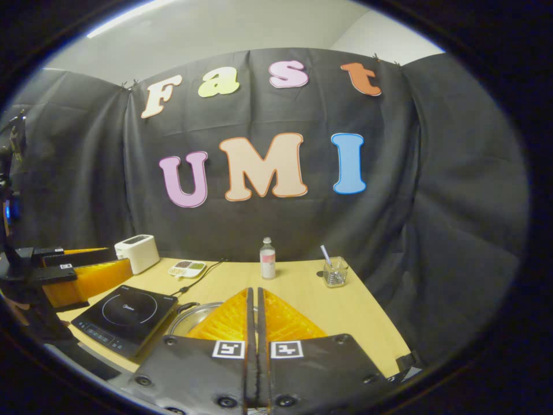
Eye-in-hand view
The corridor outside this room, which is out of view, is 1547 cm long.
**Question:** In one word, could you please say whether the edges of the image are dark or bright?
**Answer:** Dark

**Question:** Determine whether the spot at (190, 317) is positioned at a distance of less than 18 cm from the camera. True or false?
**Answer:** False.

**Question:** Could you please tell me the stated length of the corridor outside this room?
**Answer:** The corridor is stated to be 1547 cm long.

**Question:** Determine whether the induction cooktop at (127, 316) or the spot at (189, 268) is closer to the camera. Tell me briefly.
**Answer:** Should be the induction cooktop.

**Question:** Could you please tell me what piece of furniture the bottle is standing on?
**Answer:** The bottle is standing on a table.

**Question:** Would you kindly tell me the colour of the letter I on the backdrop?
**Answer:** The letter I is blue.

